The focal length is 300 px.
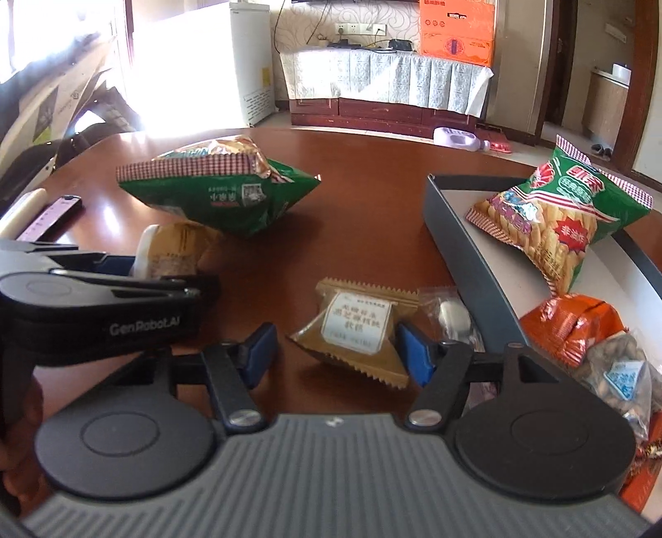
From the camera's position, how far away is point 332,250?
0.752 feet

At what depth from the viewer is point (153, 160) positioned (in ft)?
0.529

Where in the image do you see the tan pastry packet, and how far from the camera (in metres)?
(356, 331), 0.116 metres

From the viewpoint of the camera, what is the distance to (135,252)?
0.229 m

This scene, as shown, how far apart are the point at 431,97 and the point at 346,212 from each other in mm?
1615

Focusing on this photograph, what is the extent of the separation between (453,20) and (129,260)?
177.4 centimetres

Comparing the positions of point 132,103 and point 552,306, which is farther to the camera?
point 132,103

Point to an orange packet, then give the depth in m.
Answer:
[575,327], 0.127 m

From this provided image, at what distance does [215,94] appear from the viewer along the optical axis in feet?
5.308

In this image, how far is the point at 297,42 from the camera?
72.94 inches

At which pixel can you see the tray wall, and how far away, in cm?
(472, 257), 16.4 cm

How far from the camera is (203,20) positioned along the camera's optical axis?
1.269 meters

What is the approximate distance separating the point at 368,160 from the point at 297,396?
0.282 meters

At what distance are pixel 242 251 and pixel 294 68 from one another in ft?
5.900

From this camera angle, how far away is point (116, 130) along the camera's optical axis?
1014 mm

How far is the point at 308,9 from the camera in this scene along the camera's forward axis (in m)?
1.658

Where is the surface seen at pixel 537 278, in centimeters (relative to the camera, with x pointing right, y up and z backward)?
(15.1, -1.9, -19.4)

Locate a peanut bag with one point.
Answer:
(621,373)

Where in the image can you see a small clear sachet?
[451, 317]

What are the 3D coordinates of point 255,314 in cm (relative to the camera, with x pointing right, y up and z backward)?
(-5.0, -3.8, -18.3)

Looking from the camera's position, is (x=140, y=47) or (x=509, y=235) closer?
(x=509, y=235)

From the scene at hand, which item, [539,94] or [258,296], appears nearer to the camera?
[258,296]
